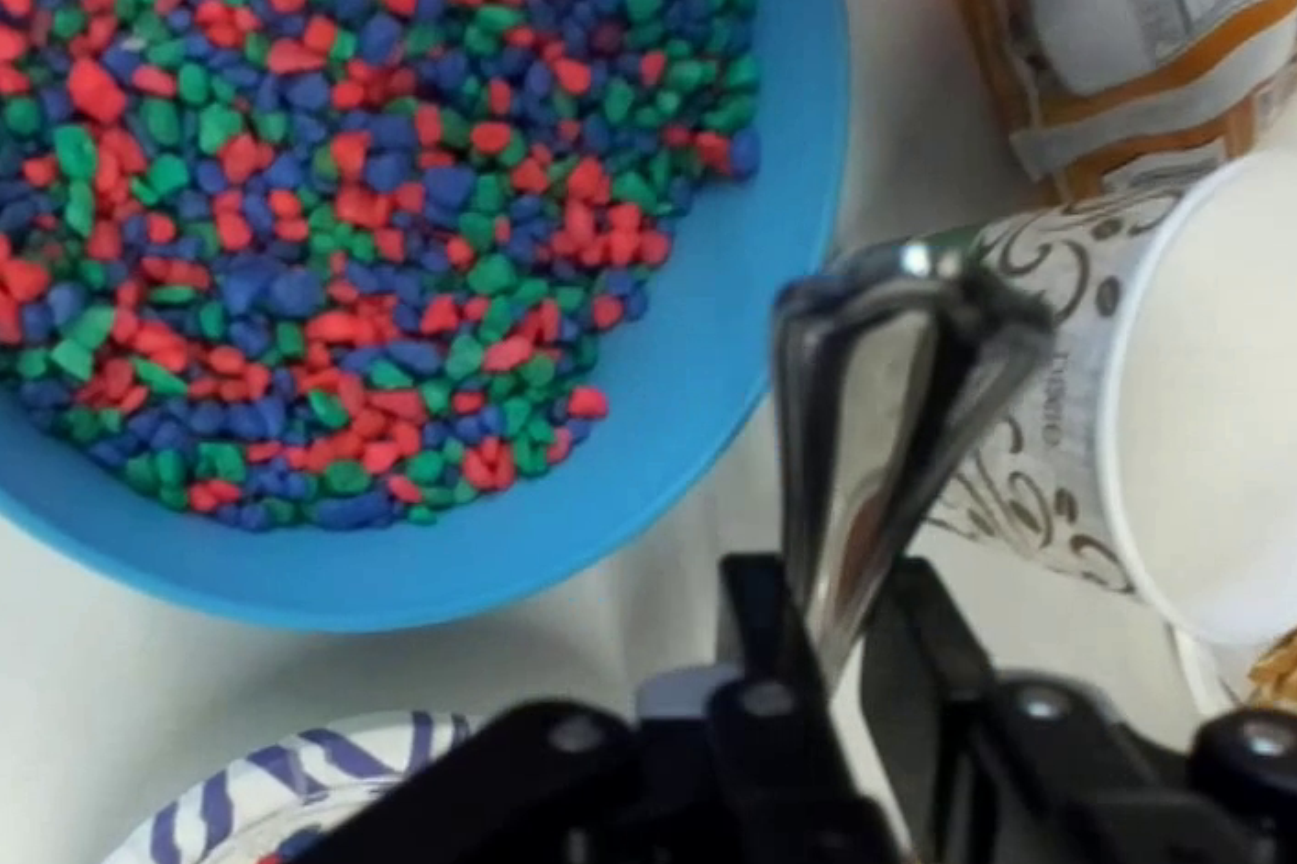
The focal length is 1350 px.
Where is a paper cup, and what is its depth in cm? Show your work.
Pixel: (1184, 472)
Edge pixels: (1155, 609), (1217, 171)
Apparent span = √((1217 - 1155)² + (609 - 171)²) = 442 px
True span ≈ 7.5 cm
Depth = focal length × true span / apparent span = 1350 × 7.5 / 442 = 22.9 cm
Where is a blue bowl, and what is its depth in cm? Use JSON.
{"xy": [400, 576], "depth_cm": 22.5}
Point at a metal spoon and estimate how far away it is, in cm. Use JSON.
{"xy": [907, 334], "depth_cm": 14.4}
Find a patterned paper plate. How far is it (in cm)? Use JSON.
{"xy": [246, 820], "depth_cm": 24.3}
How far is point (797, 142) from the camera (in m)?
0.249
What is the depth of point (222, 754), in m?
0.274
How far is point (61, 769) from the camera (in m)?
0.260
